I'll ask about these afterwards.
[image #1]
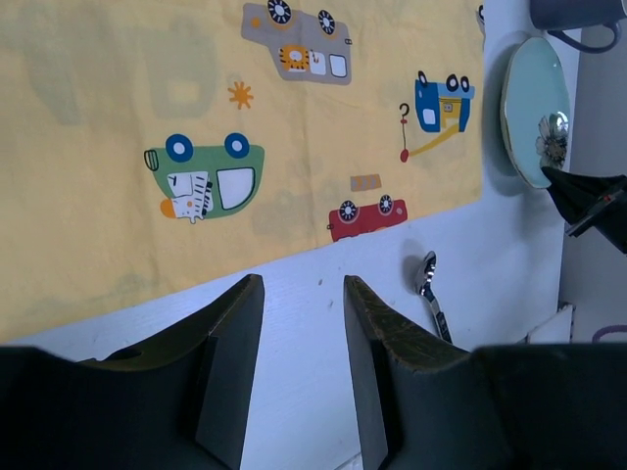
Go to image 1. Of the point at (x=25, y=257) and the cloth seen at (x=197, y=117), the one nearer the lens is the point at (x=25, y=257).
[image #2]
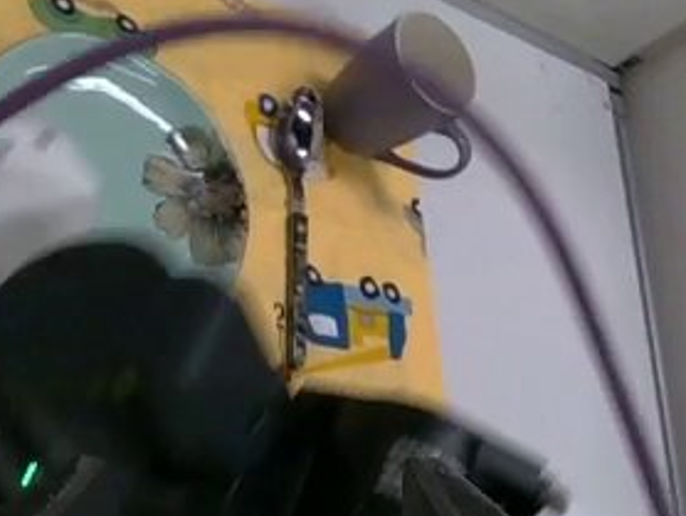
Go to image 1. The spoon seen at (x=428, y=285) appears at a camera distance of 440 mm.
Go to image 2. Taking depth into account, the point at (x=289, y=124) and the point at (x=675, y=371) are 518 mm apart.
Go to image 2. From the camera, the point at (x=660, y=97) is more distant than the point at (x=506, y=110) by 159 mm.
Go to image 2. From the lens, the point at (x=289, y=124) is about 719 mm away.
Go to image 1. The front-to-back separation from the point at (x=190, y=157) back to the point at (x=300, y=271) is 73 mm.
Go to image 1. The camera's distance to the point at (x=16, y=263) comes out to 206 mm.
